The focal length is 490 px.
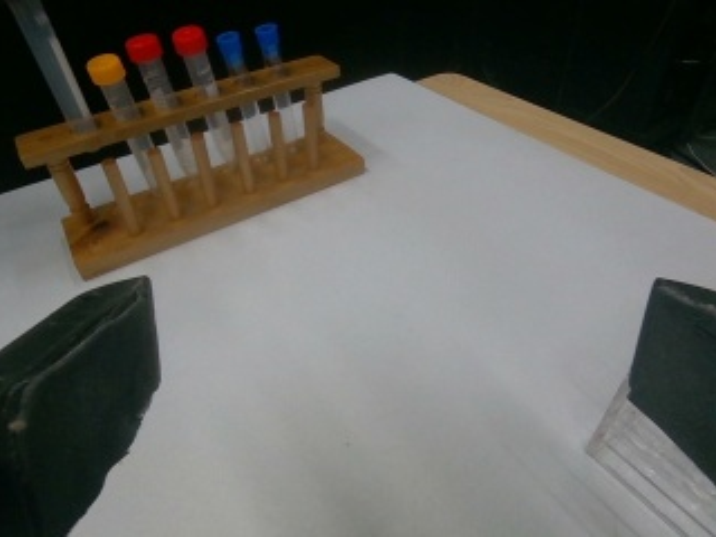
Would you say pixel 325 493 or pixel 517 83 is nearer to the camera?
pixel 325 493

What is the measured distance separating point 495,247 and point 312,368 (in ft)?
0.52

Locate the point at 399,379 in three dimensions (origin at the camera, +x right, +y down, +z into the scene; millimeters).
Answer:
(23, 61, 268)

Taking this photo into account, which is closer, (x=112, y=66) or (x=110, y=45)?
(x=112, y=66)

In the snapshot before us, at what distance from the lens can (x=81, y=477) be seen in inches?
2.55

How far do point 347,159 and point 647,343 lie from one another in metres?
0.36

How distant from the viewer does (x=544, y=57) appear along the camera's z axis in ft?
4.64

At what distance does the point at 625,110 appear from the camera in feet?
4.62

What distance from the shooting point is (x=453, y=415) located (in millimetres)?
251

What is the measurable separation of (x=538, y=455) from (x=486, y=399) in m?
0.04

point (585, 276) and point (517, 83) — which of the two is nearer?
point (585, 276)

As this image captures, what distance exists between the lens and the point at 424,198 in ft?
1.30

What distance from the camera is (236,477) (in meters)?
0.23

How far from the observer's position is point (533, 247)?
13.62 inches

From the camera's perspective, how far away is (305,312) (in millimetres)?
307

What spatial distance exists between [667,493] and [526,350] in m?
0.09

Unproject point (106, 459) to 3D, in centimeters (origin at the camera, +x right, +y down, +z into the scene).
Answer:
(-3.7, 2.8, 7.1)

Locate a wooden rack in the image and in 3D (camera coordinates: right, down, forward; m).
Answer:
(206, 195), at (-0.116, -0.056, 0.371)
